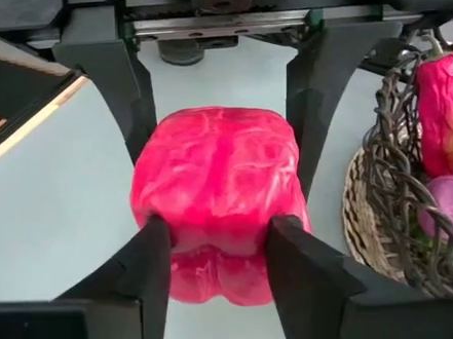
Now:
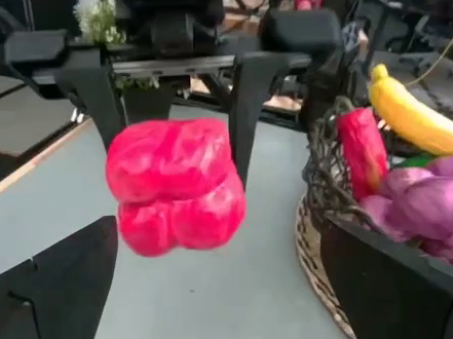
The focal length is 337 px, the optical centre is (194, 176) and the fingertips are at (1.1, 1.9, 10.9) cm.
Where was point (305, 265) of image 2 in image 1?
[351, 243]
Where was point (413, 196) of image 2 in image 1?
out of view
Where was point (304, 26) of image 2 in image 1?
out of view
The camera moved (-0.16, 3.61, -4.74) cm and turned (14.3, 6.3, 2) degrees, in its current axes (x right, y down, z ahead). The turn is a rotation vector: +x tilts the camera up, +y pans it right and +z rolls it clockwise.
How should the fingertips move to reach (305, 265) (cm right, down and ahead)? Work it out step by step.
Match in image 1: (351, 243)
Lens distortion: small
Without the rotation = (351, 243) rotated by (-14.3, -6.3, -2) degrees = (322, 326)
Disparity in y = 326 − 265 = 61 px
Pixels from centre = 326 − 176 = 150 px
Depth = (focal length × move down − pixels from centre × move ahead) / disparity = (337 × 3.61 − 150 × (-4.74)) / 61 = (1216.57 − (-711)) / 61 = 1927.57 / 61 = 31.6 cm
Right of the camera = (x − centre x) × depth / focal length = (305 − 194) × 31.6 / 337 = 10.4 cm
Down from the camera = (y − centre y) × depth / focal length = (265 − 176) × 31.6 / 337 = 8.3 cm
Offset = (right, down, depth) − fingertips = (10.4, 8.3, 31.6) − (1.1, 1.9, 10.9) = (9.3, 6.4, 20.7) cm
Between the fingers? no
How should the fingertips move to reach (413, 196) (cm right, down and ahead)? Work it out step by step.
Match in image 1: out of view, so can't triangulate
Estimated depth ≈ 23.6 cm
Right of the camera ≈ 15.6 cm
Down from the camera ≈ 1.4 cm
Offset = (right, down, depth) − fingertips = (15.6, 1.4, 23.6) − (1.1, 1.9, 10.9) = (14.5, -0.5, 12.7) cm
Between the fingers? no
